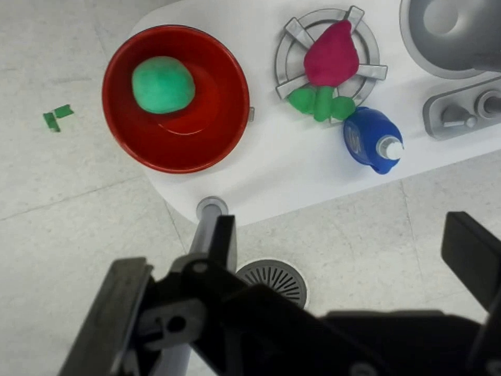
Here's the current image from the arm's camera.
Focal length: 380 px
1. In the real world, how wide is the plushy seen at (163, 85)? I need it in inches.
2.6 inches
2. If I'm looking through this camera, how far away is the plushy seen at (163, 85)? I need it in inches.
15.7 inches
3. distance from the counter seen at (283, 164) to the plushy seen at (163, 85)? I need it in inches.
7.2 inches
